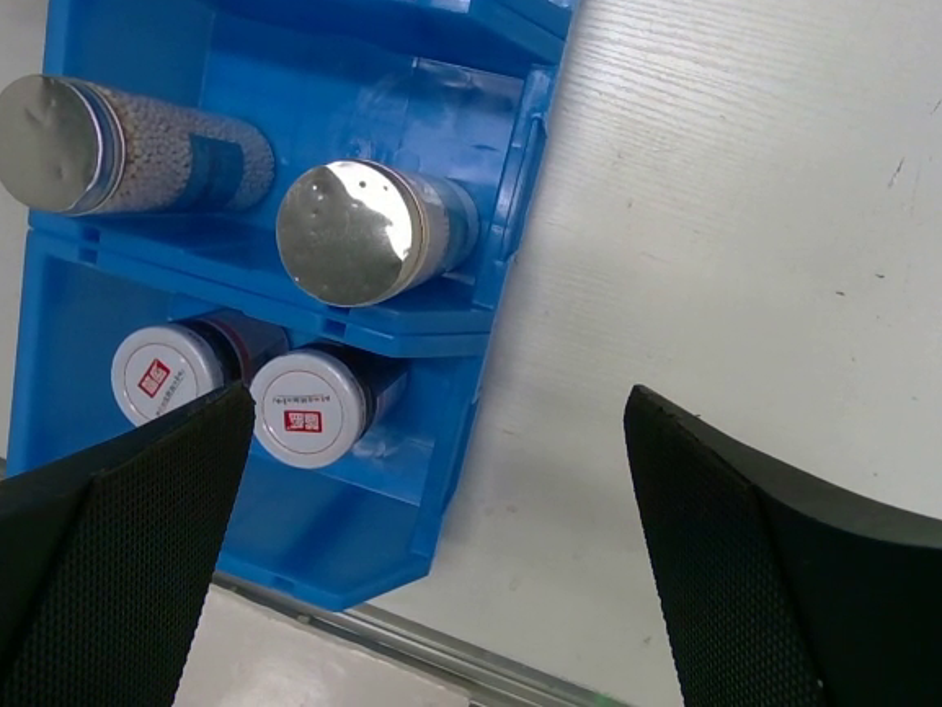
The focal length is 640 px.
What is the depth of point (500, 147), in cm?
37.8
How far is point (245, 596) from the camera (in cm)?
47.0
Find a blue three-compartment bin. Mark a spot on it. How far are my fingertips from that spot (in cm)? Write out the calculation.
Where the fingertips would meet: pixel (436, 396), depth ≈ 14.9 cm
Blue three-compartment bin: pixel (359, 41), depth ≈ 38.1 cm
Forward = object depth − fingertip depth = 38.1 − 14.9 = 23.2 cm
Right of the fingertips ≈ -5.6 cm
Down from the fingertips ≈ -18.6 cm
Straight-line distance = √(forward² + right² + down²) = √(23.2² + (-5.6)² + (-18.6)²) = 30.3 cm
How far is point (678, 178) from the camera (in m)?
0.363
